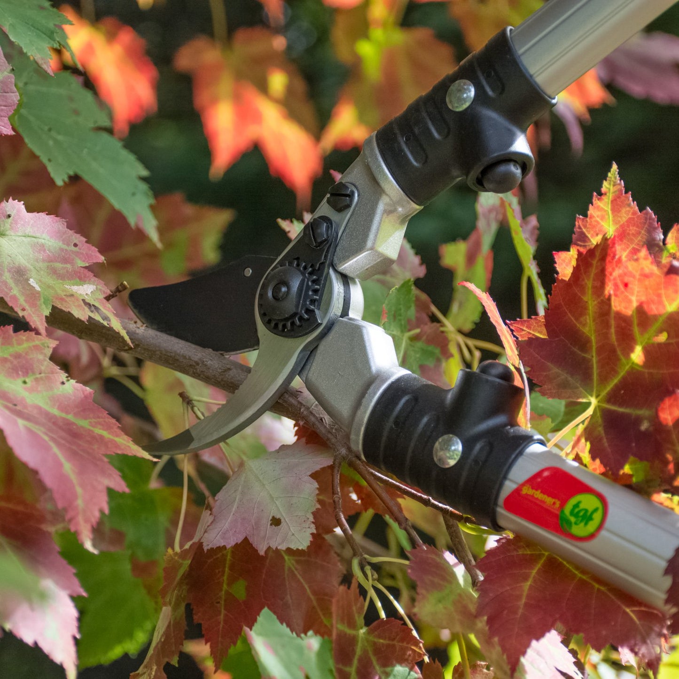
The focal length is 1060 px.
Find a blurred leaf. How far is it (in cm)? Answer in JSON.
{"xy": [114, 67], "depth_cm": 62.8}
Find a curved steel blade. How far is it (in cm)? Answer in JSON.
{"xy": [256, 382], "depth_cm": 38.9}
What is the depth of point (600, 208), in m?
0.373
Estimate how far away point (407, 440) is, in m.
0.356
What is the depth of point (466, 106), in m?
0.362
